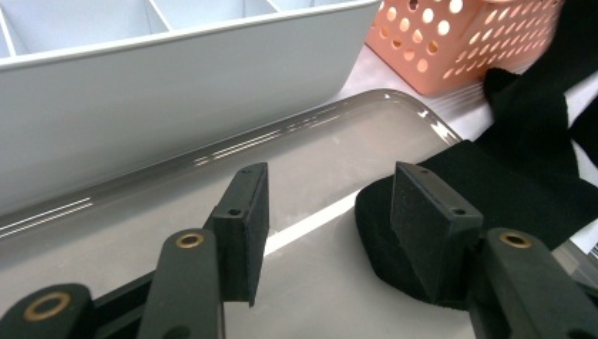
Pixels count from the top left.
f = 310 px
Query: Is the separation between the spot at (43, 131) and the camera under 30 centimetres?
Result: yep
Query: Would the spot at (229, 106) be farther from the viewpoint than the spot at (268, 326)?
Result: yep
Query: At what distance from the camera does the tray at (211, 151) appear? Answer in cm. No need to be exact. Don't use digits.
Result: eighteen centimetres
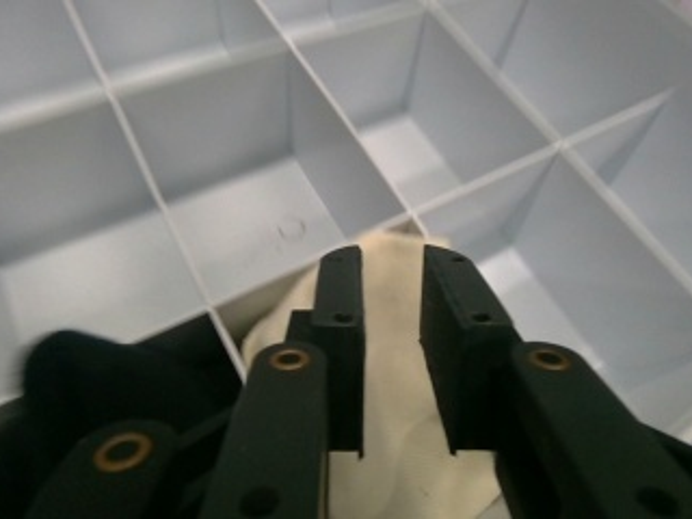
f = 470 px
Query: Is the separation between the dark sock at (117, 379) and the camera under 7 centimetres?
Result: nope
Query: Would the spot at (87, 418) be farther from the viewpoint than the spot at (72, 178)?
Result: nope
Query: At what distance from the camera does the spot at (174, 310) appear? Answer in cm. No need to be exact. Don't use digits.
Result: seventeen centimetres
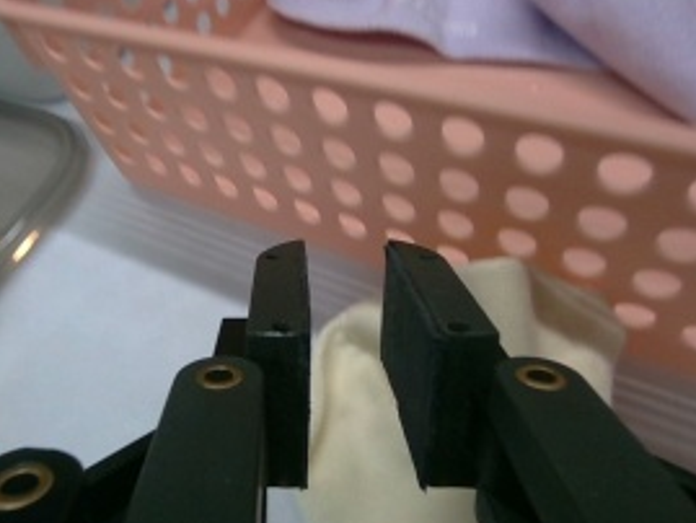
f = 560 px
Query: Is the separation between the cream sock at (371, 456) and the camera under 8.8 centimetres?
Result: nope
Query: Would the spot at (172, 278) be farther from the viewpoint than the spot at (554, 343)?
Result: yep
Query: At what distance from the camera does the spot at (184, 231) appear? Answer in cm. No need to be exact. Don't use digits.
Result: twenty centimetres
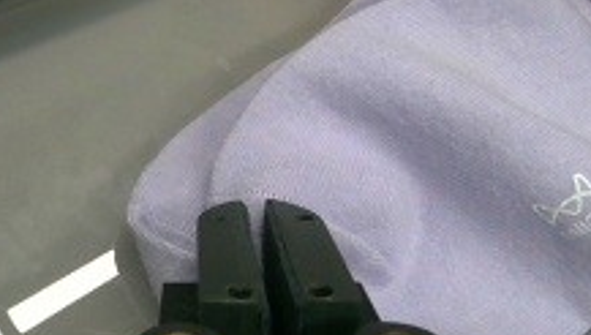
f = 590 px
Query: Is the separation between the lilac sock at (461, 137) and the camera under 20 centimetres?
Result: yep
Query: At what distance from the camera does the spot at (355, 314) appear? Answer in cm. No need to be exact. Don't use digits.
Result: eight centimetres
